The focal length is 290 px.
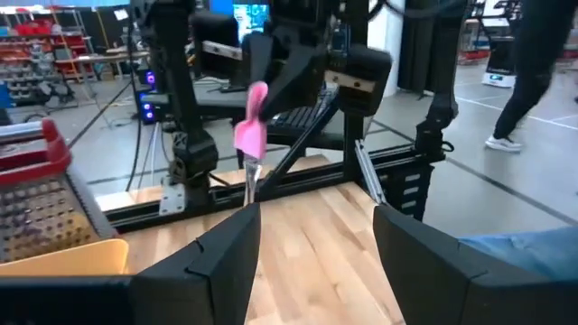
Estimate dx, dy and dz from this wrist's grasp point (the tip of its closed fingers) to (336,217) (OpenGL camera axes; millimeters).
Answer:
(81, -85, -482)

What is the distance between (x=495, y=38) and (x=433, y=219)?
412.9cm

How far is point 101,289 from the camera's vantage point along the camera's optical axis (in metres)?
0.035

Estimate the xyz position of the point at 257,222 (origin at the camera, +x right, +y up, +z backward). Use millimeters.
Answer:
(-11, -19, -98)

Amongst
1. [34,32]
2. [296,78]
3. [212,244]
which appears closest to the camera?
[212,244]

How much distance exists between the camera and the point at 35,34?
3.887m

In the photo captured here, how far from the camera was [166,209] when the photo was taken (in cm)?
60.7

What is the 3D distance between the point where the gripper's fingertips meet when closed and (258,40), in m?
0.191

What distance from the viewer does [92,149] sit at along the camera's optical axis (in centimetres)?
299.9

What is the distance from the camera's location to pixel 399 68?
399.9cm

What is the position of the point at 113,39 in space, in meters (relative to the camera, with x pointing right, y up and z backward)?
(-2.615, 1.854, -4.250)

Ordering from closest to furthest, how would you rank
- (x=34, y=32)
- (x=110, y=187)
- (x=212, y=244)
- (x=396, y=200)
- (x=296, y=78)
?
(x=212, y=244) → (x=296, y=78) → (x=396, y=200) → (x=110, y=187) → (x=34, y=32)

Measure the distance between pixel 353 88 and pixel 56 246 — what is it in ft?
1.599

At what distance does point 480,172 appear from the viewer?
2409mm

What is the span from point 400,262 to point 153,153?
3.052 meters

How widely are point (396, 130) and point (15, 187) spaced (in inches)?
127.50

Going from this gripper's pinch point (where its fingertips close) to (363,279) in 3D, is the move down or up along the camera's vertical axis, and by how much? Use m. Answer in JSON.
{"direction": "down", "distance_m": 0.157}

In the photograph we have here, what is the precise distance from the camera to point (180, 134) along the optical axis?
21.35 inches

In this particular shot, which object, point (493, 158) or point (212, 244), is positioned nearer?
point (212, 244)

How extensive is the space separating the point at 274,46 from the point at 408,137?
304.7 centimetres

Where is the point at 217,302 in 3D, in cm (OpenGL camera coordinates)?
(-1.6, -3.0, -6.3)

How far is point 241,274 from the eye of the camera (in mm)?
81

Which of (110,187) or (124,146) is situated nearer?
(110,187)

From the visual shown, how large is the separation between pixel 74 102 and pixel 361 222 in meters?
5.023

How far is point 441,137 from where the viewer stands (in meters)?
0.760

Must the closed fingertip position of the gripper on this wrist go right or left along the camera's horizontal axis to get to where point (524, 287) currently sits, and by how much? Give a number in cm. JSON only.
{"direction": "right", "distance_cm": 2.7}
